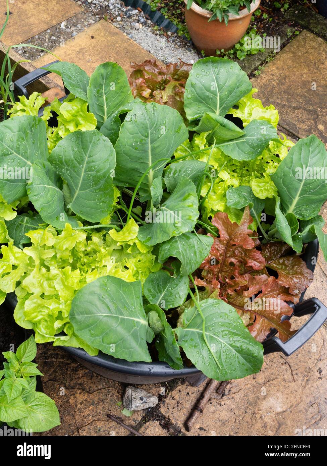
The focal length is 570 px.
From the container handle seen at 32,79 to the frilly green lettuce seen at 236,173 it is 389 millimeters.
In this image, the depth of the container handle seen at 32,79 is roughly 976 millimeters.
The z-distance from the camera to the red lettuce seen at 253,277 is 897 millimeters.
Of point 212,267 and point 141,396, the more distant from the viewpoint is point 141,396.
The grey stone seen at 138,399 has a depth from the camera of 1059 millimeters.
